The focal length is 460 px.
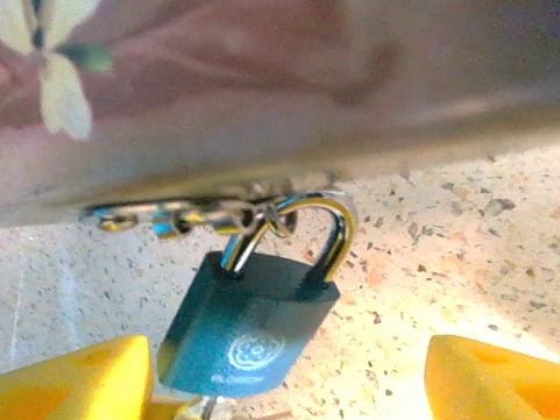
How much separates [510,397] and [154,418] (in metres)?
0.068

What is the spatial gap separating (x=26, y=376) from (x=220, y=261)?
37mm

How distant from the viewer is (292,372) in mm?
147

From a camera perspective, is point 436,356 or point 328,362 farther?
point 328,362

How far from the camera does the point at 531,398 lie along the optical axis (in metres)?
0.073

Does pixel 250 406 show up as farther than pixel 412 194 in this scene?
Yes

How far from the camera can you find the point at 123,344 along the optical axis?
3.35 inches

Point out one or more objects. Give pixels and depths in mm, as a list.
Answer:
- padlock [243, 342]: 87 mm

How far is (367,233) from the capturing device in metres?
0.121

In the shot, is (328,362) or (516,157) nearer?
(516,157)

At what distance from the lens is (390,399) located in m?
0.127

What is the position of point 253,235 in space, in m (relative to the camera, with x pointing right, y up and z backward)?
(-0.005, -0.005, -0.084)

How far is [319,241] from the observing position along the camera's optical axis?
0.428ft

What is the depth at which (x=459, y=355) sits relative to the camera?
0.261 ft

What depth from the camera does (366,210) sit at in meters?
0.120

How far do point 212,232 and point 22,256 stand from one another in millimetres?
154

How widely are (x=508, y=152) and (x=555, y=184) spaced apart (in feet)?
0.037

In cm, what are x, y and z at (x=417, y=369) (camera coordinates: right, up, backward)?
(3.6, -4.1, -12.0)
